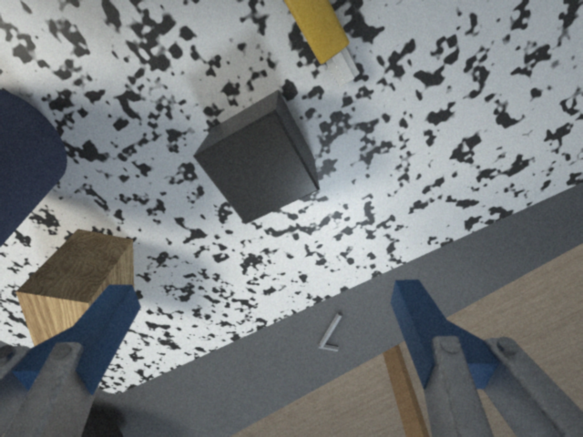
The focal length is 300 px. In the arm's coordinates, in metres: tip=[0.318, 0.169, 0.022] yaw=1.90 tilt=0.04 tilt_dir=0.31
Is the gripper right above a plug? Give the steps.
Plug: at (324, 36)
Where the gripper would land: (272, 203)
Offset right in the image ≈ 0.027 m
Offset up in the image ≈ 0.073 m
Image right, in the arm's axes = (cos(yaw), sin(yaw)) = (cos(1.90), sin(1.90)) = (-0.323, 0.946)
Image up, in the arm's axes = (-sin(yaw), cos(yaw)) = (-0.946, -0.323)
Move = offset right * image right + offset up * image up = 0.027 * (-0.323, 0.946) + 0.073 * (-0.946, -0.323) = (-0.078, 0.002) m
New position = tip + move = (0.318, 0.169) + (-0.078, 0.002) = (0.240, 0.171) m
Length of the move = sqrt((-0.078)^2 + 0.002^2) = 0.078 m
Lined up (within 0.02 m)? 0.078 >= 0.02, so no
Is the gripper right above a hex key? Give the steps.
Hex key: at (328, 334)
Where the gripper would land: (272, 203)
Offset right in the image ≈ 0.043 m
Offset up in the image ≈ -0.171 m
Image right, in the arm's axes = (cos(yaw), sin(yaw)) = (cos(1.90), sin(1.90)) = (-0.323, 0.946)
Image up, in the arm's axes = (-sin(yaw), cos(yaw)) = (-0.946, -0.323)
Move = offset right * image right + offset up * image up = 0.043 * (-0.323, 0.946) + (-0.171) * (-0.946, -0.323) = (0.148, 0.096) m
New position = tip + move = (0.318, 0.169) + (0.148, 0.096) = (0.466, 0.265) m
Length of the move = sqrt(0.148^2 + 0.096^2) = 0.176 m
Lined up (within 0.02 m)? 0.176 >= 0.02, so no
